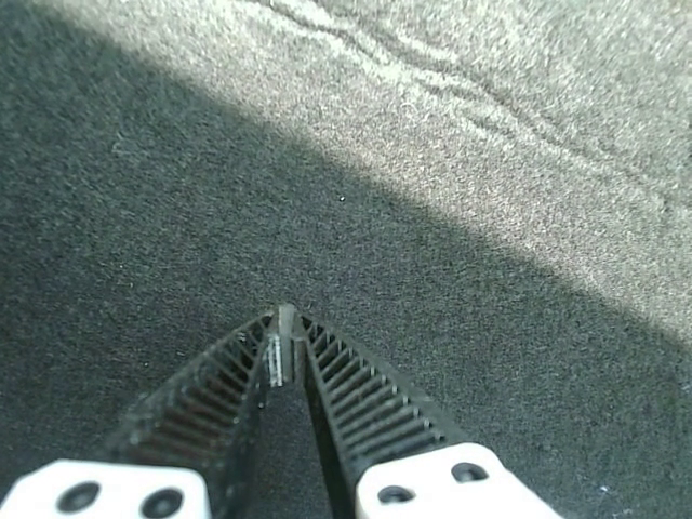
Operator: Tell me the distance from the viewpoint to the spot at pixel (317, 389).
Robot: 10 cm
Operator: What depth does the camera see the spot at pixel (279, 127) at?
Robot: 16 cm
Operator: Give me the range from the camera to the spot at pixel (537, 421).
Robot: 20 cm
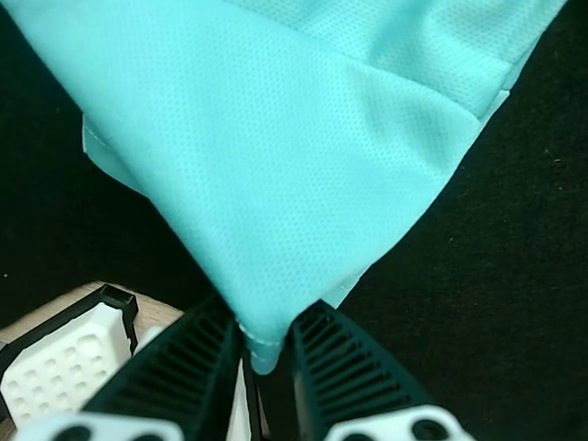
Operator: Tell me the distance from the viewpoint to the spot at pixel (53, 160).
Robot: 17 cm
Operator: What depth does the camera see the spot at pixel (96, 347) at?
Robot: 18 cm
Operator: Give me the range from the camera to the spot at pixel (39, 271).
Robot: 19 cm
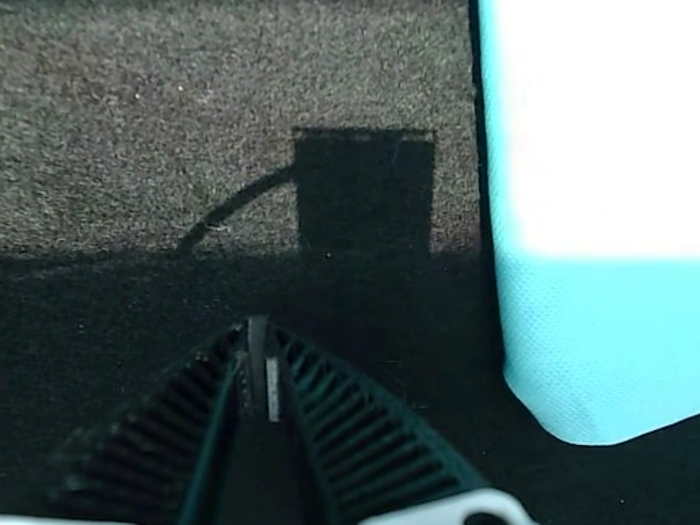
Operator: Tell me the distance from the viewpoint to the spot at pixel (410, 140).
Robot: 17 cm
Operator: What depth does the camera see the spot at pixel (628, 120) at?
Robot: 16 cm
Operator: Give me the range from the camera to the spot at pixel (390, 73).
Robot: 16 cm
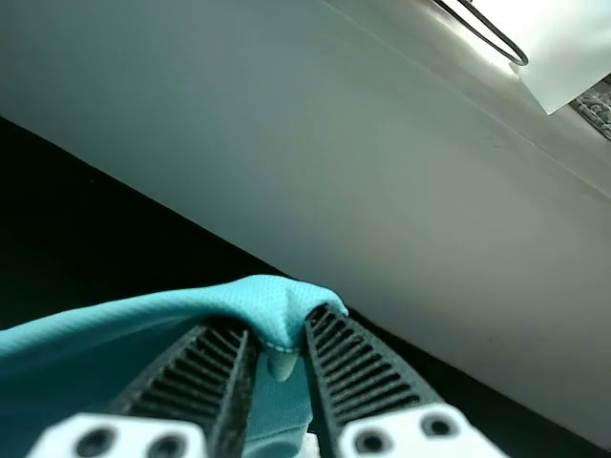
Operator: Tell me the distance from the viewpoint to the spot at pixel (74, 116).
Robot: 41 cm
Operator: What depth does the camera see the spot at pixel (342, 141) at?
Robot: 35 cm
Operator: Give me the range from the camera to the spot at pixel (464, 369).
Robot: 48 cm
